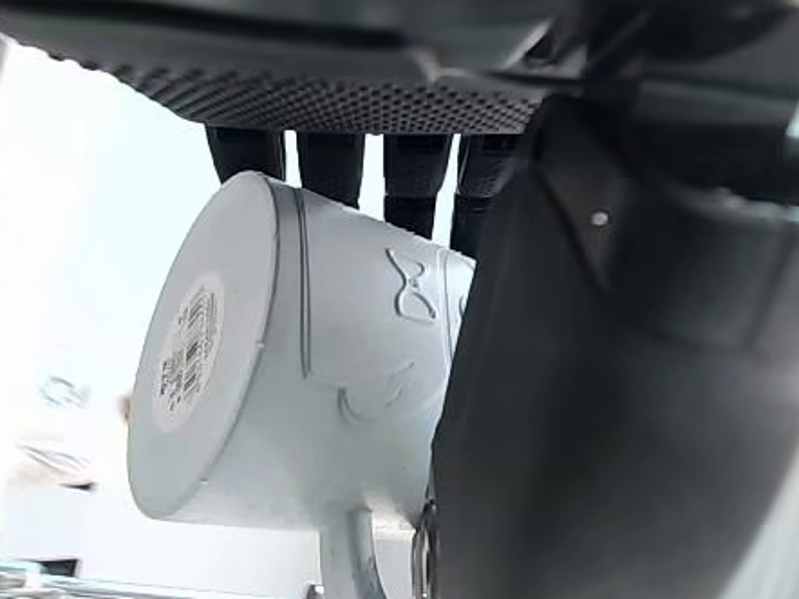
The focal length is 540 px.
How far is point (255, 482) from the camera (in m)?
0.086
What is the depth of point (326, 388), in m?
0.086
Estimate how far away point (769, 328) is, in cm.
4.4
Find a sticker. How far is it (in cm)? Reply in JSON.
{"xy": [192, 344], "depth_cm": 10.2}
